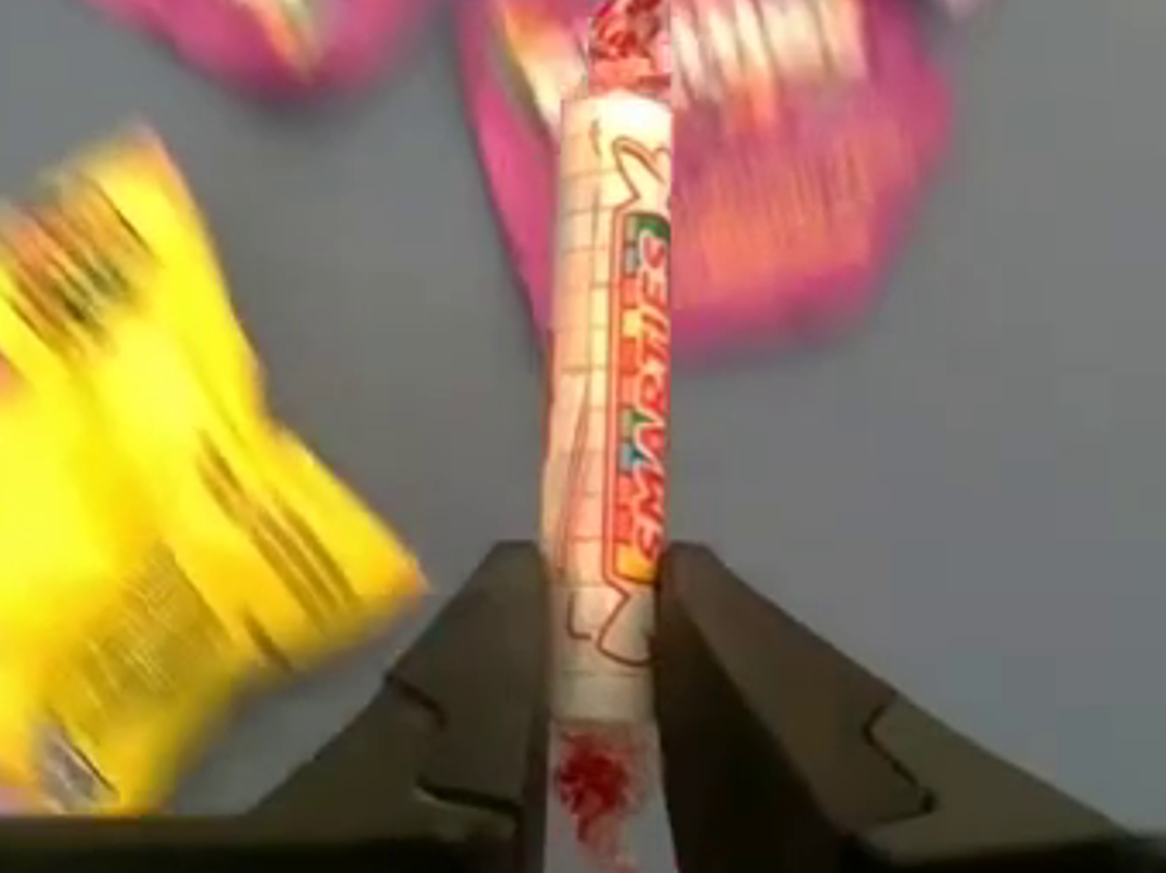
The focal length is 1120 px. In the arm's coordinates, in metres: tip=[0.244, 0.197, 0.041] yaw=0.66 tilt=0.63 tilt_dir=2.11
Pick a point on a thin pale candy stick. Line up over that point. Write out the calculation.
Thin pale candy stick: at (607, 424)
Going straight down, the gripper lands at: (551, 621)
Error right in the picture ≈ -0.003 m
Error up in the picture ≈ 0.015 m
Picture right, in the arm's axes = (cos(yaw), sin(yaw)) = (cos(0.66), sin(0.66)) = (0.790, 0.613)
Picture up, in the arm's axes = (-sin(yaw), cos(yaw)) = (-0.613, 0.790)
Move = error right × picture right + error up × picture up = -0.003 × (0.790, 0.613) + 0.015 × (-0.613, 0.790) = (-0.012, 0.010) m
New position = tip + move = (0.244, 0.197) + (-0.012, 0.010) = (0.232, 0.207) m
Distance to move = √((-0.012)² + 0.010²) = 0.016 m
Lined up before moving (within 0.02 m)? 0.016 < 0.02, so yes
